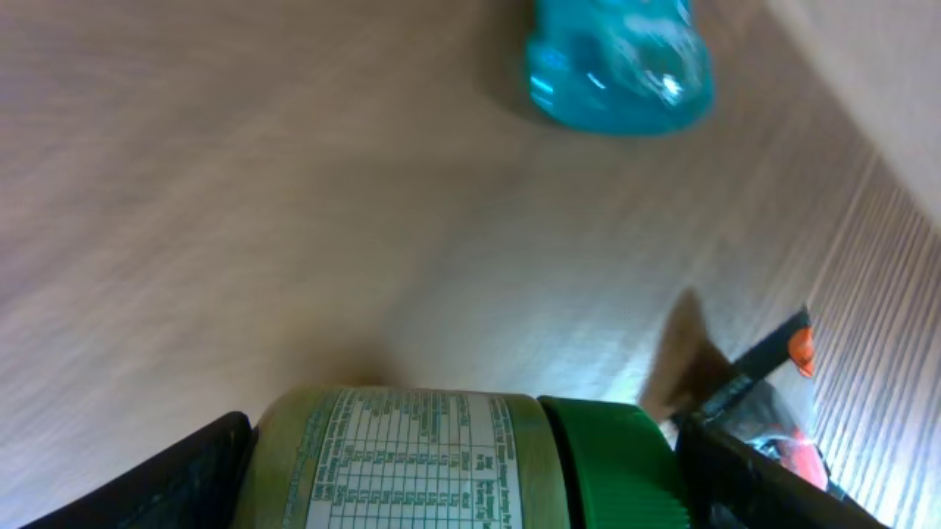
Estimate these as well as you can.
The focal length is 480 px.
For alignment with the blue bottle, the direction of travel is right.
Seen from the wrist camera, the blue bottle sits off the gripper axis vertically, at 0.064 m up.
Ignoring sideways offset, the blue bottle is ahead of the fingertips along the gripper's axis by 0.134 m.
